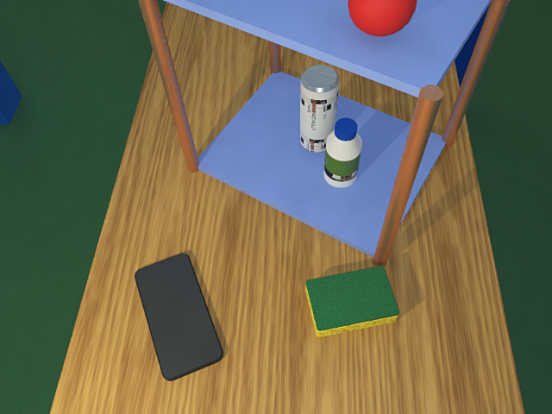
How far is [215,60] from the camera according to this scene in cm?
92.0

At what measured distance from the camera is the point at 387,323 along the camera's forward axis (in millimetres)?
636

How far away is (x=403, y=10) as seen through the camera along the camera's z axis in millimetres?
430

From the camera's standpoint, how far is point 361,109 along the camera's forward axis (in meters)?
0.828

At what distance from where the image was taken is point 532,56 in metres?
2.235

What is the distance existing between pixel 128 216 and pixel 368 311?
1.217 feet

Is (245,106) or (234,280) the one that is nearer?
(234,280)

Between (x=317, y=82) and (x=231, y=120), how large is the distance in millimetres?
198

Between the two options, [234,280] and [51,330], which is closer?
[234,280]

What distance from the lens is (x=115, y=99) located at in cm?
217.5

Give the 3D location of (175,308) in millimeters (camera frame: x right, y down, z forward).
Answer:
(-130, 131, 652)

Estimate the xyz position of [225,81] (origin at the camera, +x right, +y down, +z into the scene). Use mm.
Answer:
(-89, -221, 890)

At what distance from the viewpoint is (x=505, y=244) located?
1730 millimetres

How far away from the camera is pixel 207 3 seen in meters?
0.505

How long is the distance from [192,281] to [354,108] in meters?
0.390

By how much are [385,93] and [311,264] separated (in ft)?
1.147

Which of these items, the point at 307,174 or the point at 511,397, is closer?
the point at 511,397
